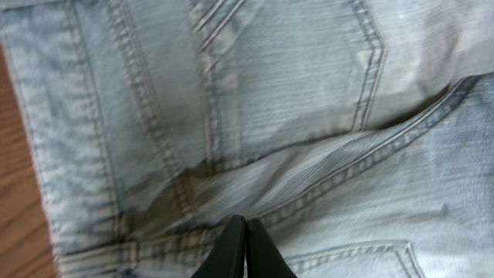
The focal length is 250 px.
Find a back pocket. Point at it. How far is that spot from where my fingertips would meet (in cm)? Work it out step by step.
Where the fingertips would meet: pixel (245, 228), depth ~ 9.5 cm
Back pocket: pixel (290, 51), depth ~ 17.0 cm
Forward = object depth - fingertip depth = 17.0 - 9.5 = 7.5 cm
Right of the fingertips ~ 3.0 cm
Down from the fingertips ~ -9.4 cm
Distance = sqrt(forward**2 + right**2 + down**2) = sqrt(7.5**2 + 3.0**2 + (-9.4)**2) = 12.4 cm
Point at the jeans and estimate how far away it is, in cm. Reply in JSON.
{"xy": [290, 112], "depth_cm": 17.3}
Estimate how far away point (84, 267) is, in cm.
15.8
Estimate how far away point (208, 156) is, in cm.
16.8
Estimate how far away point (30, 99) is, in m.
0.148
